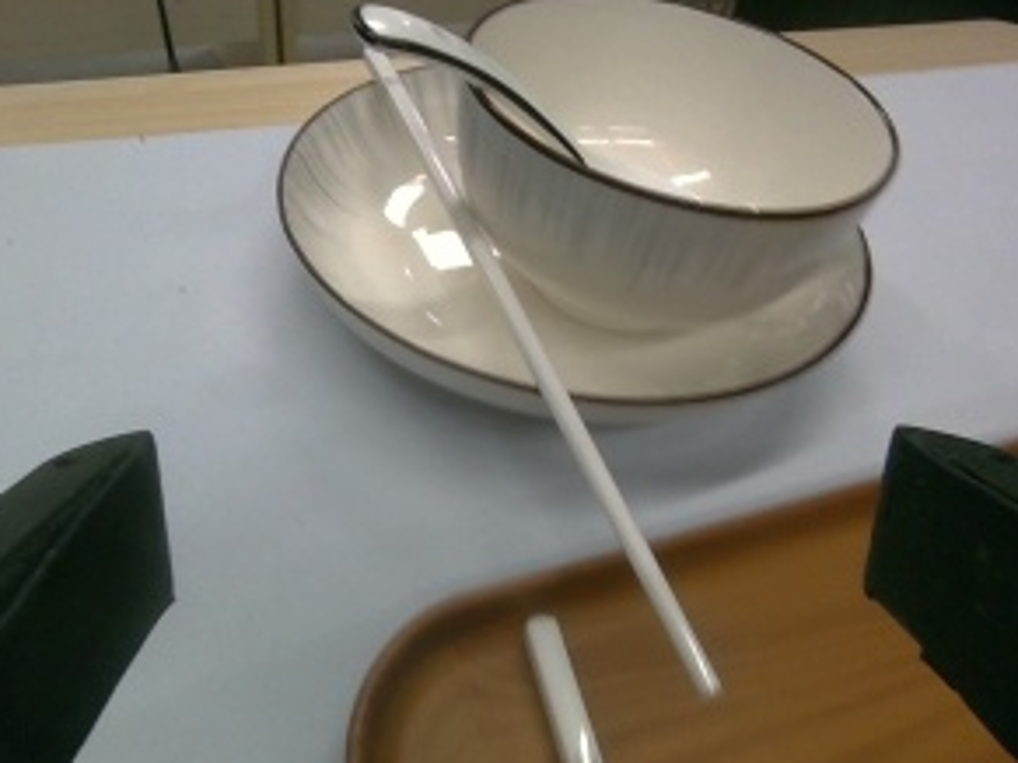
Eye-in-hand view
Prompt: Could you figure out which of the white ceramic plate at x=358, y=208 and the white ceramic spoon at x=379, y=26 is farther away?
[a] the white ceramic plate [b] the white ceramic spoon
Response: a

